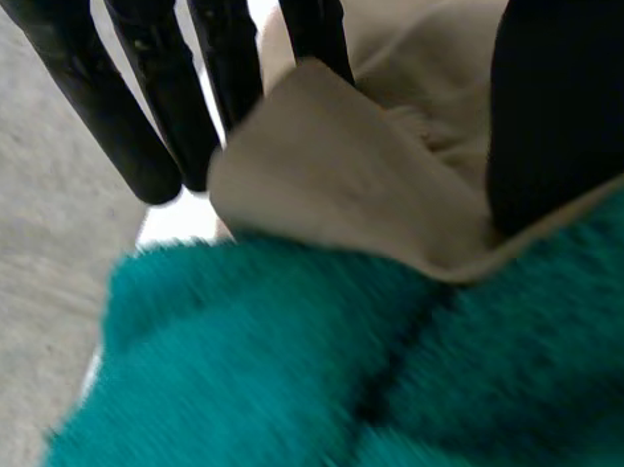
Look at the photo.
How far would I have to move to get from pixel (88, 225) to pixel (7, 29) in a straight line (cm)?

About 20.9 cm

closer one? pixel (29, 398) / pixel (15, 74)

Pixel (29, 398)

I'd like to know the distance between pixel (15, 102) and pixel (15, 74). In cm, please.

About 3.0 cm

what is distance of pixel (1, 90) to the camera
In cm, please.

About 48.7 cm

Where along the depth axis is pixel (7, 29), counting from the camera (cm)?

About 50.6 cm

